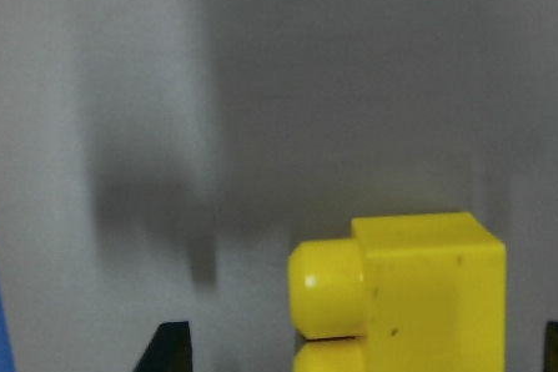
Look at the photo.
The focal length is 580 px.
Query: How far away does the yellow block sit from the point where this was shot? (Unit: centimetres) Answer in JSON.
Result: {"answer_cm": 15.2}
Query: how far should the hand go to the side and up or down to be in front of the yellow block
(Unit: centimetres) Answer in JSON. Use signs: + is right and down.
Result: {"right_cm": 1.3, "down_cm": -0.7}
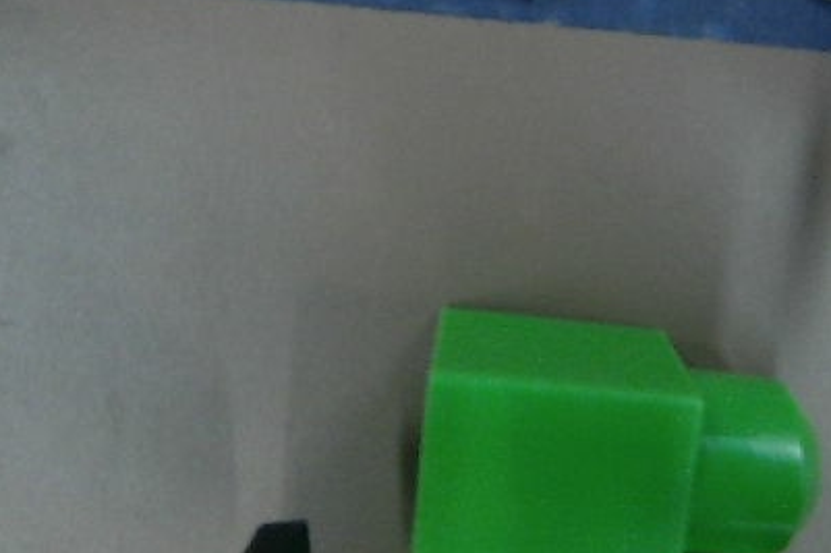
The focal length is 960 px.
Query: How far away does the block sit from the point where this was shot? (Unit: centimetres) Answer in JSON.
Result: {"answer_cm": 13.0}
Query: how far should the hand go to the side and up or down to be in front of the block
(Unit: centimetres) Answer in JSON. Positive means right and down.
Result: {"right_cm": -0.7, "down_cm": -1.8}
